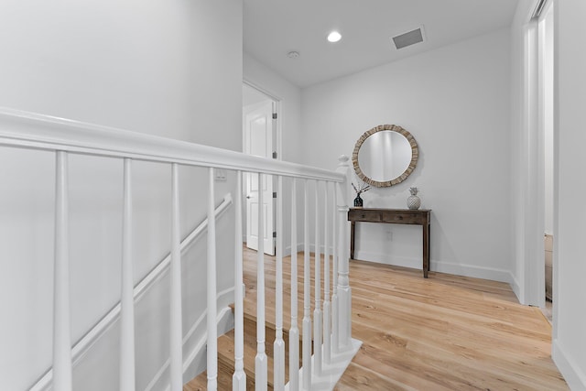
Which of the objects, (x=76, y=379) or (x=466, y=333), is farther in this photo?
(x=466, y=333)

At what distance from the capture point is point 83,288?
1201 millimetres

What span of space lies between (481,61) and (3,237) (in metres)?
3.84

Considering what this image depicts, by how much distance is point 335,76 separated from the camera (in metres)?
3.60

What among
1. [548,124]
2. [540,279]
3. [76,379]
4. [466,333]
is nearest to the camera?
[76,379]

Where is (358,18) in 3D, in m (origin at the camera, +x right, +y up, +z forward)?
(0.62, 1.67, 2.45)

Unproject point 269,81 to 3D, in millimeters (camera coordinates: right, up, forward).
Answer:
(-302, 1482, 3357)

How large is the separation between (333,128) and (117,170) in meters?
2.91

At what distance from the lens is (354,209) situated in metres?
3.25

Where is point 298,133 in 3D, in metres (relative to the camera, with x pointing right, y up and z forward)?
(0.09, 0.95, 3.96)

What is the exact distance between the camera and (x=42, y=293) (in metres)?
1.09

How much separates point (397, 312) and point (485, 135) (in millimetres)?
2066

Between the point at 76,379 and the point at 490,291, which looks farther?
the point at 490,291

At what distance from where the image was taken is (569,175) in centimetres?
125

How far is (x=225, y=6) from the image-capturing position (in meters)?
2.03

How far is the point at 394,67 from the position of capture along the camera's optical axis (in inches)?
126

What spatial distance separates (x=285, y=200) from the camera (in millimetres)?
3623

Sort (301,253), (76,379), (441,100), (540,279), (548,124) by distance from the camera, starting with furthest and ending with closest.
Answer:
1. (301,253)
2. (441,100)
3. (548,124)
4. (540,279)
5. (76,379)

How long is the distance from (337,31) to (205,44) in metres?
1.45

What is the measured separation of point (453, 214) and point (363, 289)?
1372 mm

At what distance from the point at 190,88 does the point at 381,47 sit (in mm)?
2240

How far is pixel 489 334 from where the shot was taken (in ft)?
5.47
